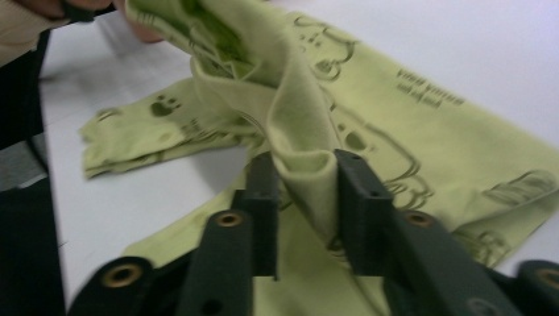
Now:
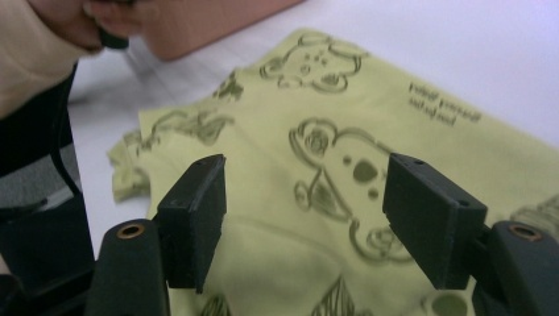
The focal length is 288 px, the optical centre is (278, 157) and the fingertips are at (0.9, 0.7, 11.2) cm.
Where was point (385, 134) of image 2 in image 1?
[374, 116]
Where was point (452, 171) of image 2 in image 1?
[436, 150]
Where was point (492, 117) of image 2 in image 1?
[475, 103]
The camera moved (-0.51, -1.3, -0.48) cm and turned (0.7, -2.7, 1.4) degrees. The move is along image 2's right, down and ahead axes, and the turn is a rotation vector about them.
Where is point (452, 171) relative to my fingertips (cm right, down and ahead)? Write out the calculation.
In image 1: (436, 150)
Lens distortion: small
With the camera's turn undone = (436, 150) rotated by (-0.7, 2.7, -1.4) degrees = (454, 149)
Disparity in y = 149 - 171 = -22 px
Pixels from centre = 149 - 157 = -8 px
Depth = (focal length * move down - pixels from centre * move ahead) / disparity = (288 * (-1.3) - (-8) * (-0.48)) / (-22) = (-374.4 - 3.84) / (-22) = -378.24 / (-22) = 17.2 cm
Right of the camera = (x - centre x) * depth / focal length = (452 - 278) * 17.2 / 288 = 10.4 cm
Down from the camera = (y - centre y) * depth / focal length = (171 - 157) * 17.2 / 288 = 0.8 cm
Offset = (right, down, depth) - fingertips = (10.4, 0.8, 17.2) - (0.9, 0.7, 11.2) = (9.5, 0.1, 6.0) cm
If I closed now, would that point be between the fingertips? no
